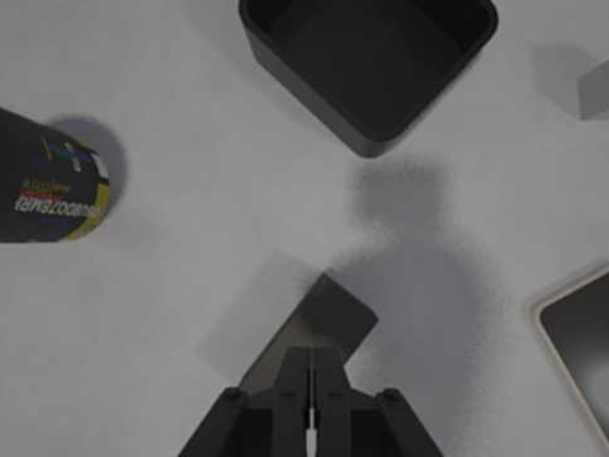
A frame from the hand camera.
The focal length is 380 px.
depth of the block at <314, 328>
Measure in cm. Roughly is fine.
22cm
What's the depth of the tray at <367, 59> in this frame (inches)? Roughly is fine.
10in
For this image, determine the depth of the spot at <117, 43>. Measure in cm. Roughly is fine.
27cm
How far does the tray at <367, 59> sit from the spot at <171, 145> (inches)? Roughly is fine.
6in
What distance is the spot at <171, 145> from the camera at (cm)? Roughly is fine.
26cm
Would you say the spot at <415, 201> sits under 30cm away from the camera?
Yes
